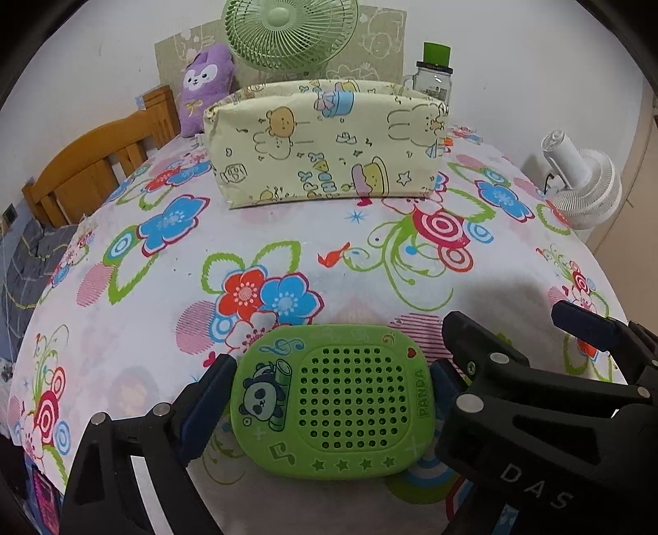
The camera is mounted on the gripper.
The pale yellow cartoon-print pouch at column 325, row 144 and the flowered tablecloth at column 164, row 287: distance (cm)?
Answer: approx. 16.5 cm
Point column 297, row 383 and point column 308, row 256: distance (cm)?
Answer: approx. 9.7 cm
Point column 167, row 257 and point column 275, row 403: distance (cm)?
Answer: approx. 16.3 cm
Point column 337, row 175 and point column 362, row 99: distance (cm)?
Answer: approx. 7.0 cm
How far does the camera sit from the pale yellow cartoon-print pouch at column 325, row 144 (cm)?
Answer: approx. 17.4 cm
